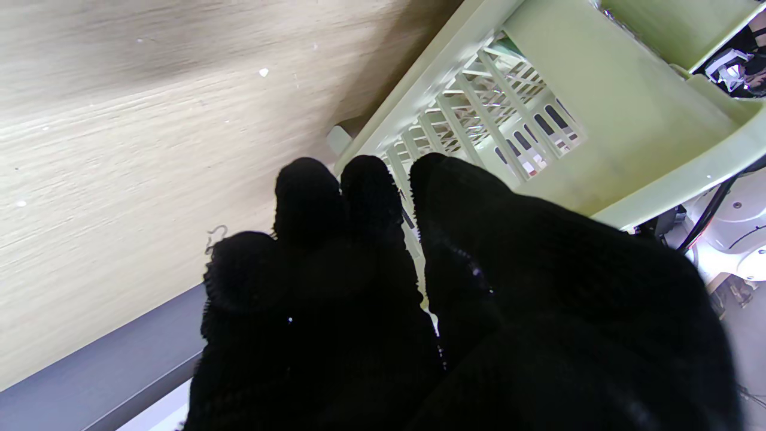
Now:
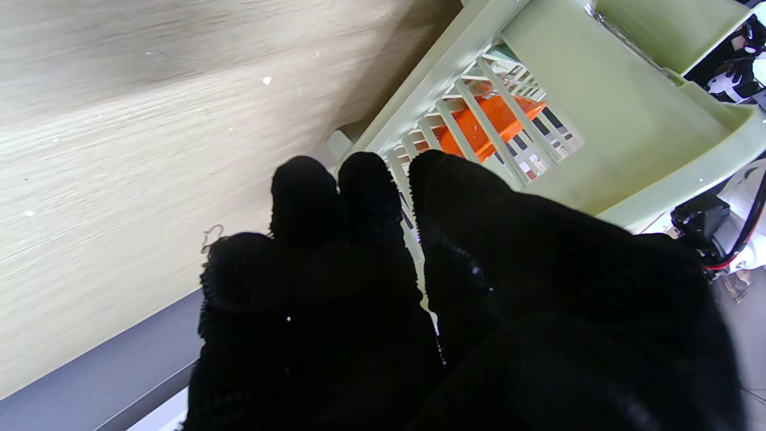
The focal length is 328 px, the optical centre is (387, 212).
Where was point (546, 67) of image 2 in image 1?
[548, 60]
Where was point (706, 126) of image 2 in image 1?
[715, 120]
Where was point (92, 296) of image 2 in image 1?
[89, 289]
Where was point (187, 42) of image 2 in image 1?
[180, 30]
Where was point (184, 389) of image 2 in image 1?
[182, 386]
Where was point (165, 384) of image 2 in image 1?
[163, 379]
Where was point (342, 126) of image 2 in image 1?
[341, 121]
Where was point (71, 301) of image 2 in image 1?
[68, 294]
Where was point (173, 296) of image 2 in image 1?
[172, 291]
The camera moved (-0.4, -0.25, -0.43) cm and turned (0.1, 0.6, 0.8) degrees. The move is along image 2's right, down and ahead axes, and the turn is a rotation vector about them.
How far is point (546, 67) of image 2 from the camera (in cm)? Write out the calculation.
Same point in image 1: (548, 60)
Lens distortion: small
With the camera's turn undone = (548, 60) rotated by (-0.1, -0.6, -0.8) degrees = (542, 59)
Disparity in y = 59 - 67 = -8 px, too small to triangulate
Depth ≈ 18.9 cm
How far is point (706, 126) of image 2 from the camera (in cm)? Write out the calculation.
Same point in image 1: (715, 120)
Lens distortion: small
With the camera's turn undone = (715, 120) rotated by (-0.1, -0.6, -0.8) degrees = (707, 117)
Disparity in y = 117 - 126 = -9 px, too small to triangulate
Depth ≈ 14.1 cm
